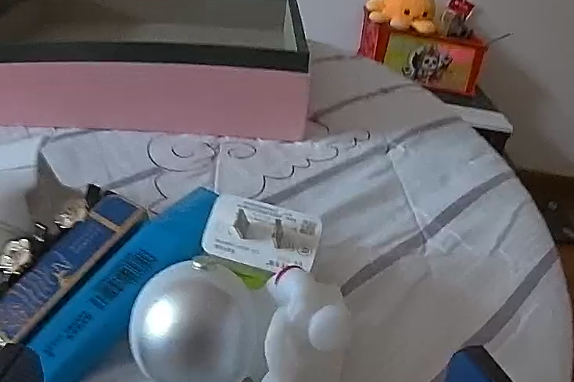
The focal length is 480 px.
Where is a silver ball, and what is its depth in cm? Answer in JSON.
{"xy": [195, 332], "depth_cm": 13.9}
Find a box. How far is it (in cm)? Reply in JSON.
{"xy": [170, 53], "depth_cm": 26.7}
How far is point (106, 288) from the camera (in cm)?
16.6
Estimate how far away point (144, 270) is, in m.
0.17
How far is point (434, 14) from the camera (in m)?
1.10
